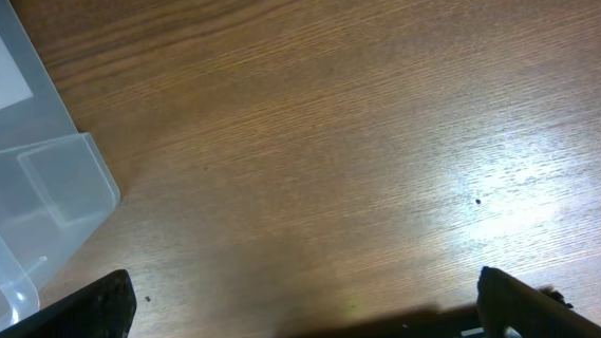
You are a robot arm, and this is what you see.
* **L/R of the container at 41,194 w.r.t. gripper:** left
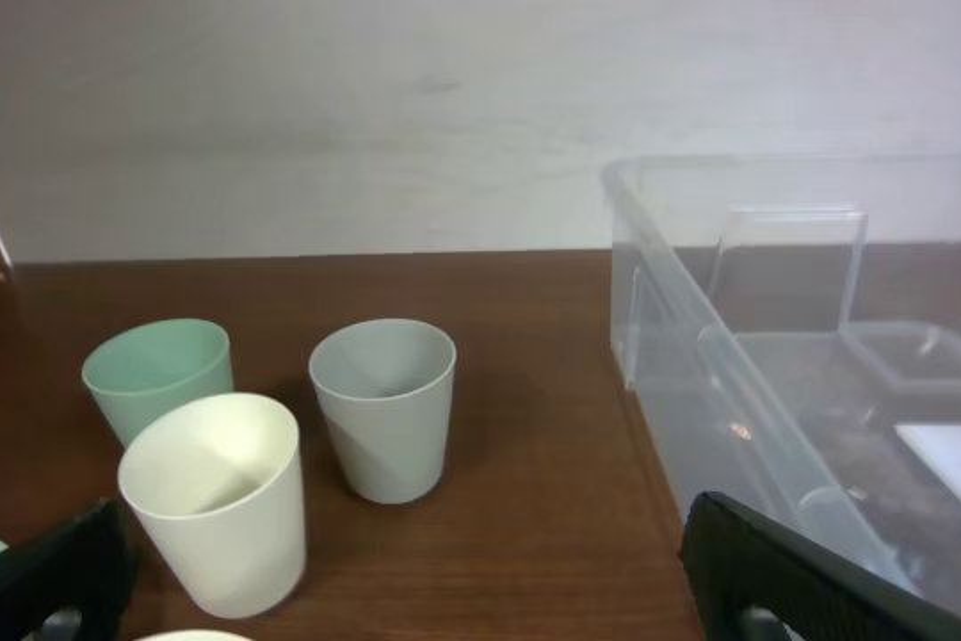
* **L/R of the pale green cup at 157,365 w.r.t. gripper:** left
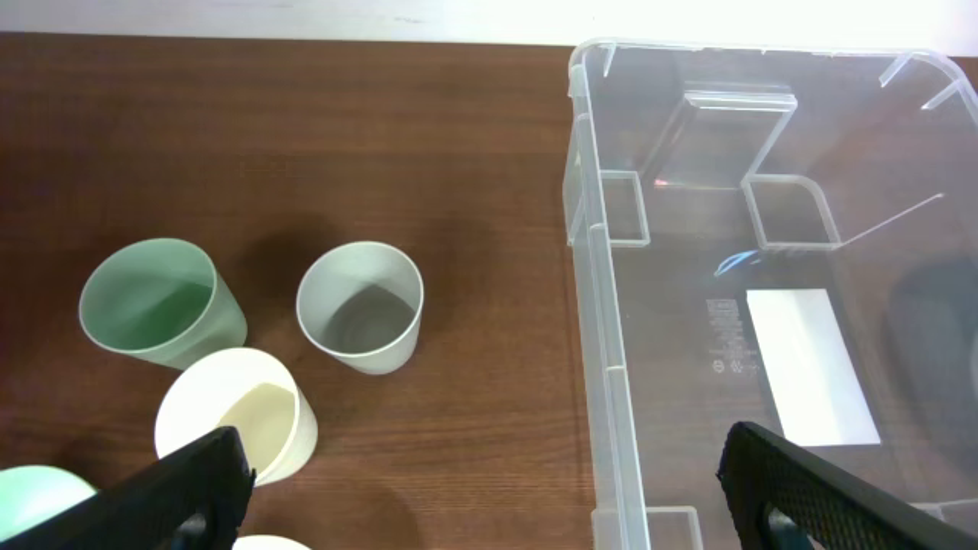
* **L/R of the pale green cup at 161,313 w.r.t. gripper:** left
